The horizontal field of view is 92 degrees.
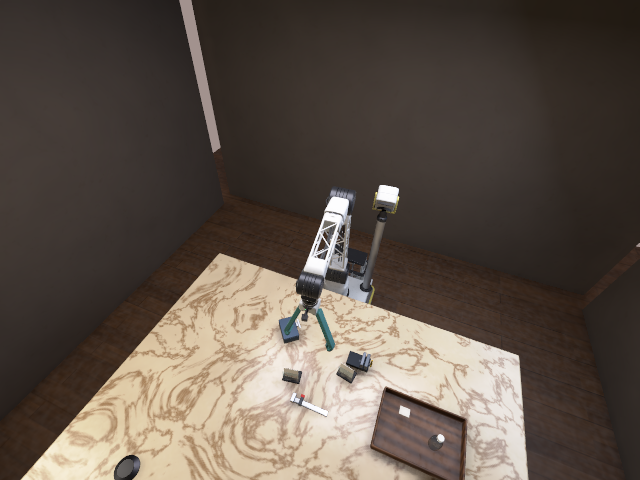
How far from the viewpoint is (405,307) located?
9.320ft

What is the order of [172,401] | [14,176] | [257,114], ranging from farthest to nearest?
1. [257,114]
2. [14,176]
3. [172,401]

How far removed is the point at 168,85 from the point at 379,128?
180.0cm

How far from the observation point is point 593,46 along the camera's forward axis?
1890mm

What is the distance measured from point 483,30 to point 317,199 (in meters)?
2.042

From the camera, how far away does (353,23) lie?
7.460 feet

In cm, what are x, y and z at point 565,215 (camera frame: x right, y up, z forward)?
(205.4, 20.5, 259.8)

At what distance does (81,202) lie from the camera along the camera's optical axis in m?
2.162

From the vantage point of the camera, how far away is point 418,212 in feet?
10.203

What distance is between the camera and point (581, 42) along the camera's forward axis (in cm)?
189.8

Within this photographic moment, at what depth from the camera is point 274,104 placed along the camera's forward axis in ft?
9.610

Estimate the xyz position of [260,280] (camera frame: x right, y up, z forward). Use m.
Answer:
(-0.396, -0.270, 2.070)

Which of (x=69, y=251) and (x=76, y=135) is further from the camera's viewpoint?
(x=69, y=251)

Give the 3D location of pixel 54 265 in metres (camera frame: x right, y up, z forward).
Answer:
(-1.805, -0.173, 2.111)

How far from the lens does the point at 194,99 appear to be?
2876 millimetres

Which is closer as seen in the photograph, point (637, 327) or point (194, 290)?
point (194, 290)

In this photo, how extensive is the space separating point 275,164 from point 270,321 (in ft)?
6.651

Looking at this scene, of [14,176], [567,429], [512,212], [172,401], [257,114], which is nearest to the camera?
[172,401]

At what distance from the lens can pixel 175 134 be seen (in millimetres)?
2782

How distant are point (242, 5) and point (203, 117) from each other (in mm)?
1028

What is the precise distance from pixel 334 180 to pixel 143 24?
1968 millimetres

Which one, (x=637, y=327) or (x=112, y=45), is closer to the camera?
(x=112, y=45)

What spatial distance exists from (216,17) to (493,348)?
126.82 inches
